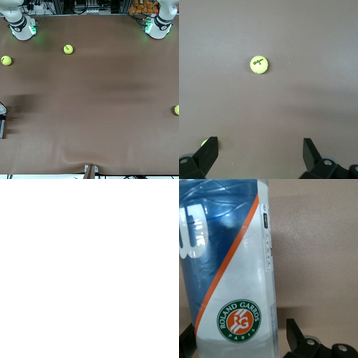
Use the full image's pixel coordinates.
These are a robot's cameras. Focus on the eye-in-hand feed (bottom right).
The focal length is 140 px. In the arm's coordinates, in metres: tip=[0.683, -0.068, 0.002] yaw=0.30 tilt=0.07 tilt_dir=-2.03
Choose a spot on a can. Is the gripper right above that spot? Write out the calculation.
Can: pixel (227, 264)
Going straight down, the gripper lands at: (244, 317)
Offset right in the picture ≈ -0.002 m
Offset up in the picture ≈ 0.074 m
Picture right, in the arm's axes = (cos(yaw), sin(yaw)) = (cos(0.30), sin(0.30)) = (0.955, 0.296)
Picture up, in the arm's axes = (-sin(yaw), cos(yaw)) = (-0.296, 0.955)
Move = offset right × picture right + offset up × picture up = -0.002 × (0.955, 0.296) + 0.074 × (-0.296, 0.955) = (-0.024, 0.070) m
New position = tip + move = (0.683, -0.068) + (-0.024, 0.070) = (0.659, 0.002) m
Length of the move = √((-0.024)² + 0.070²) = 0.074 m
Lined up (within 0.02 m)? 0.074 ≥ 0.02, so no
